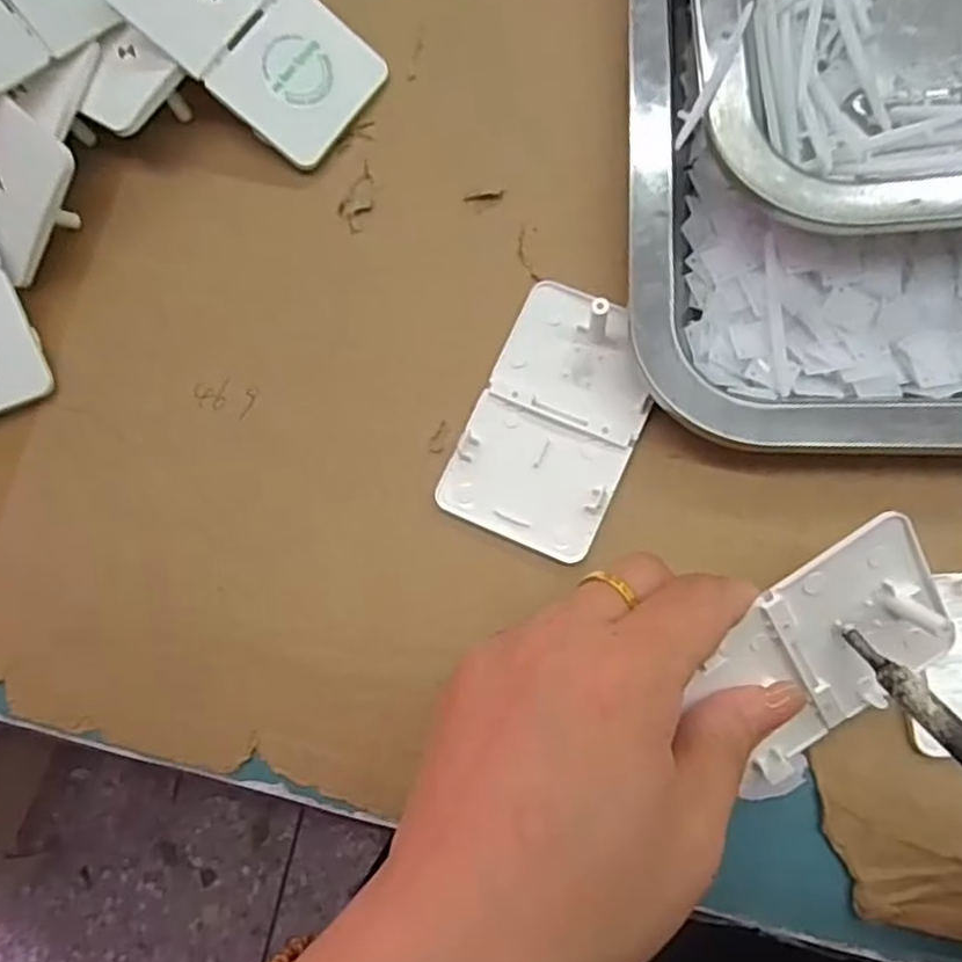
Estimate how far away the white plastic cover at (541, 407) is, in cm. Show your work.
Endpoints: (605, 298), (498, 537)
Actual size ≈ 8.5 cm
Apparent size = √((605 - 498)² + (537 - 298)²) = 262 px
Focal length ≈ 740 px
Depth = focal length · actual size / apparent size = 740 · 8.5 / 262 = 24.0 cm
